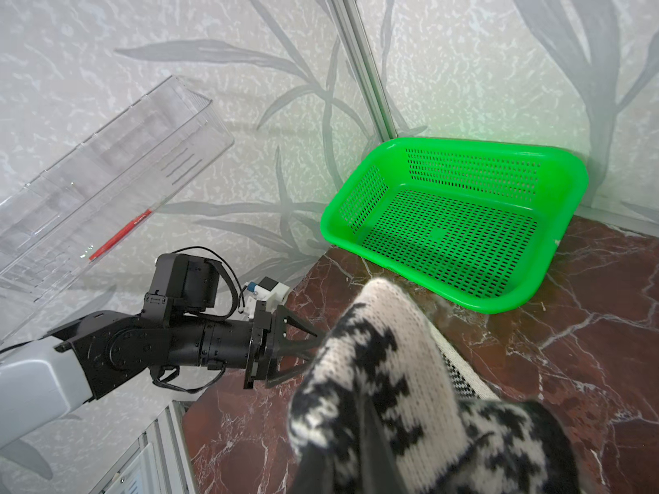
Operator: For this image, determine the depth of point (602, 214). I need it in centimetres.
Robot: 40.0 centimetres
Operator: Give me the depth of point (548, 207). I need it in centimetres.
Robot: 41.6 centimetres
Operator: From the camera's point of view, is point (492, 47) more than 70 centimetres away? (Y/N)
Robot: N
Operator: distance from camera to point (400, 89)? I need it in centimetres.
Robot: 55.1 centimetres
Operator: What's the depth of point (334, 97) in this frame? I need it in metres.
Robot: 0.562 metres
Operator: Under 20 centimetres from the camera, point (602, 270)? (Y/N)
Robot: N
